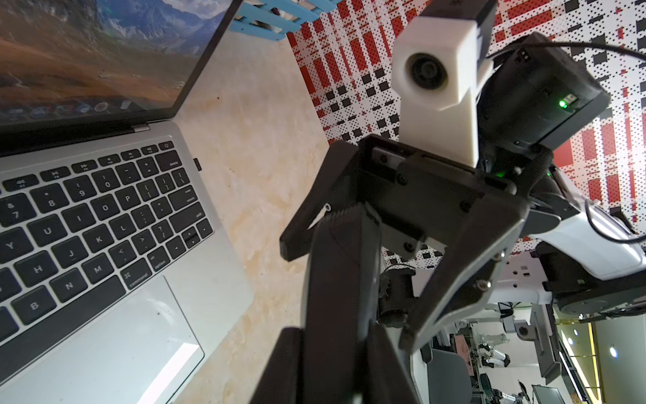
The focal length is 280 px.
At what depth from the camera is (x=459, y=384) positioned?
1.476 m

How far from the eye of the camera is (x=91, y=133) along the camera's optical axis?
0.752 feet

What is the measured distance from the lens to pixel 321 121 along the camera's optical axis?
2.450ft

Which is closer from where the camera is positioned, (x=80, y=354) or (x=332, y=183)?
(x=332, y=183)

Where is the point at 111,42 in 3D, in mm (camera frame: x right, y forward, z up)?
(-134, 176, 95)

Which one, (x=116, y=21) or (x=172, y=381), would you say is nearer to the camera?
(x=116, y=21)

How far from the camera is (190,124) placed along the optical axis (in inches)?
12.83

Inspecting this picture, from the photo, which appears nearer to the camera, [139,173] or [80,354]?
[80,354]

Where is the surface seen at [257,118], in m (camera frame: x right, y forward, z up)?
(-0.105, 0.447, 0.126)

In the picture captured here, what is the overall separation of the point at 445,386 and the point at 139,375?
1576 mm

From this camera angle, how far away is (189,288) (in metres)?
0.279

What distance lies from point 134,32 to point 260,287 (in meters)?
0.288

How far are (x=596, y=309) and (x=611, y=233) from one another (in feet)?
0.475

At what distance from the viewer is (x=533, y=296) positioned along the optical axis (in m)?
0.421

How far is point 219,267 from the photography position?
314 millimetres

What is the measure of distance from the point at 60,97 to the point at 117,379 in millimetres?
188

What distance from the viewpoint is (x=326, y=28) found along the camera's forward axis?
0.642m
